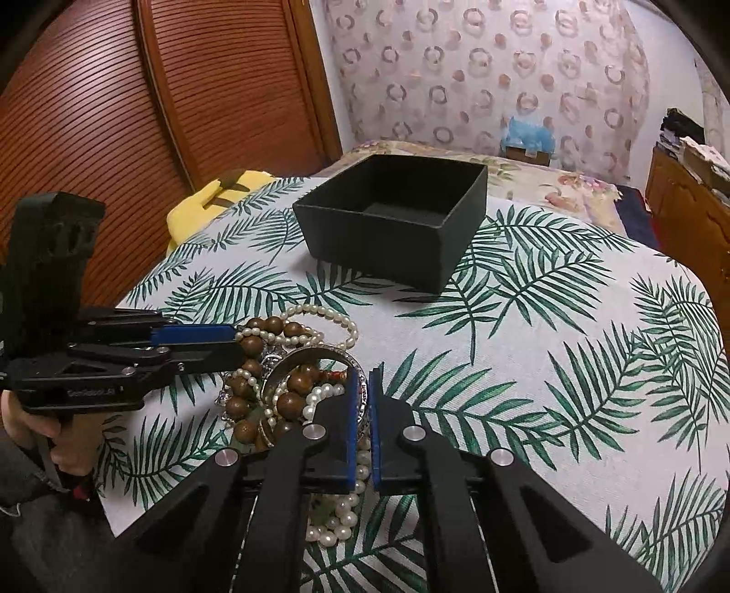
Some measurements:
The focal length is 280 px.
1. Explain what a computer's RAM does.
RAM temporarily holds the data and programs that a computer is actively using.
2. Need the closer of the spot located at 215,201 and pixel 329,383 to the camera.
pixel 329,383
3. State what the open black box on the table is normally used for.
It is normally used for holding or storing things.
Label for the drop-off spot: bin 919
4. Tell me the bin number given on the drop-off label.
The label gives bin 919.
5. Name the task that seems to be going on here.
Picking up jewelry
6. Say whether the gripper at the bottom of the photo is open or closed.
Partly closed, holding a bangle
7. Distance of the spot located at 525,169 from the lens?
984 millimeters
